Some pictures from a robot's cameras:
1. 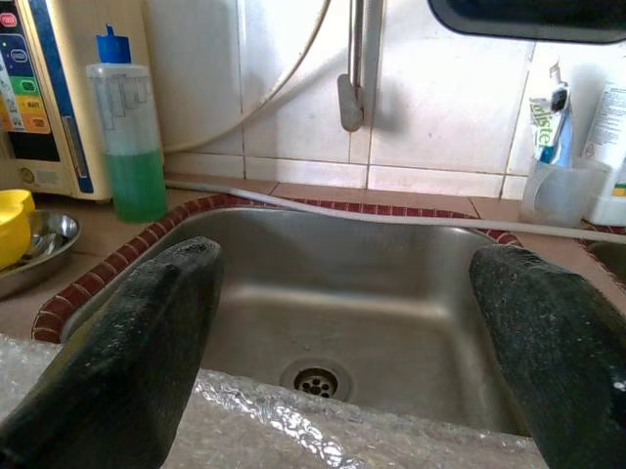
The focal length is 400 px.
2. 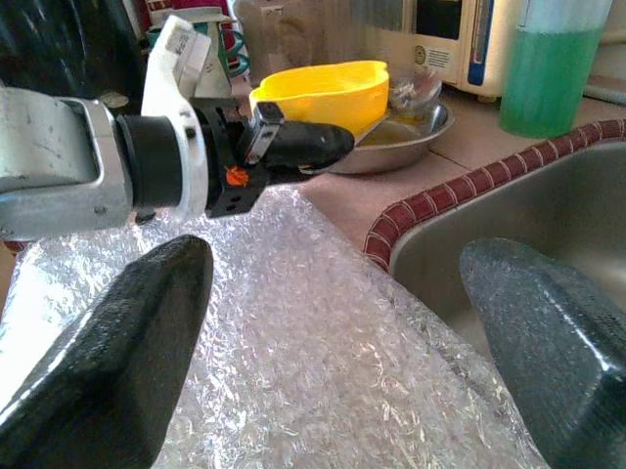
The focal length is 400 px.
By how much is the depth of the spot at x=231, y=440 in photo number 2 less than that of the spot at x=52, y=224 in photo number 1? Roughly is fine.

257 mm.

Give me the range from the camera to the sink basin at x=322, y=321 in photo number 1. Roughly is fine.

Roughly 547 mm.

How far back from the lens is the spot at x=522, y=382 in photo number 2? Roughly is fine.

Roughly 75 mm.

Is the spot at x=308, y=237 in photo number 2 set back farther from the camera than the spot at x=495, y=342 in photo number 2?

Yep.

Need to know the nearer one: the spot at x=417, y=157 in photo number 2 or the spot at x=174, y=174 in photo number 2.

The spot at x=174, y=174 in photo number 2.

